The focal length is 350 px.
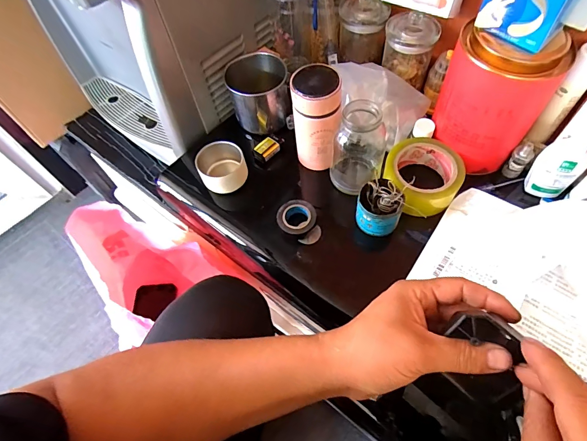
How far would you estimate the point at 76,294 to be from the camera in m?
0.913

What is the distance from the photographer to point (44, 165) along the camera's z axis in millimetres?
925

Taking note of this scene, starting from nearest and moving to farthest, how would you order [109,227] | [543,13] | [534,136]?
1. [543,13]
2. [534,136]
3. [109,227]

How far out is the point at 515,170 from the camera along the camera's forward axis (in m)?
0.483

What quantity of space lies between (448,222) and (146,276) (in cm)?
74.5

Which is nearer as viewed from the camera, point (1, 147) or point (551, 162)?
point (551, 162)

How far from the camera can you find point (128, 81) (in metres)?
0.663

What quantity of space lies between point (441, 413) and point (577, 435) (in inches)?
5.92

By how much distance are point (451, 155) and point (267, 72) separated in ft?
0.985

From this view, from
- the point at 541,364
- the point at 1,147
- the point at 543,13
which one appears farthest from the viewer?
the point at 1,147

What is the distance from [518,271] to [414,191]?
0.512 feet

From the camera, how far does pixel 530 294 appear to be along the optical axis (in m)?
0.393

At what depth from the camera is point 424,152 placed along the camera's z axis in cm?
49.6

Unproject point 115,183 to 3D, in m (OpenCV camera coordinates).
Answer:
(-0.428, -0.090, 0.892)

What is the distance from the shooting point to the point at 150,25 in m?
0.426

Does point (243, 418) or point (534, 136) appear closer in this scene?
point (243, 418)

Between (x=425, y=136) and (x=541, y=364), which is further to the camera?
(x=425, y=136)

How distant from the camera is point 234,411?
270 millimetres

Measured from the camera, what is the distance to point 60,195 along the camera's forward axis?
1.039m

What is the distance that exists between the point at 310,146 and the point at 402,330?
0.306 m

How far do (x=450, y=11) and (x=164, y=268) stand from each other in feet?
2.726

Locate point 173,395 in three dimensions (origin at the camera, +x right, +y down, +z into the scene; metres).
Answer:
(-0.089, 0.132, 0.274)

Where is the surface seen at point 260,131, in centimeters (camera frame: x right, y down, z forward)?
(-5.1, -14.4, 57.7)
